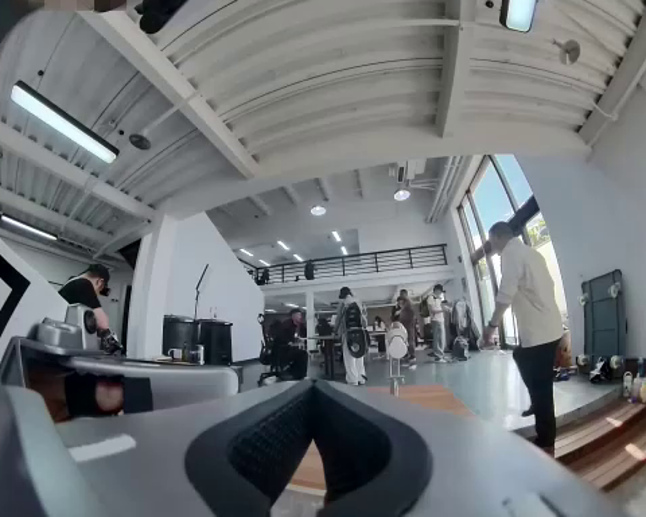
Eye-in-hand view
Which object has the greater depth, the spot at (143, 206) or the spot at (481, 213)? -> the spot at (481, 213)
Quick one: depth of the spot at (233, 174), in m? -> approximately 2.19 meters
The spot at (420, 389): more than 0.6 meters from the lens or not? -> yep
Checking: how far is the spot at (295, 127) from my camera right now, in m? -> approximately 1.78 meters
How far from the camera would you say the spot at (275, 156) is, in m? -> approximately 2.07 meters
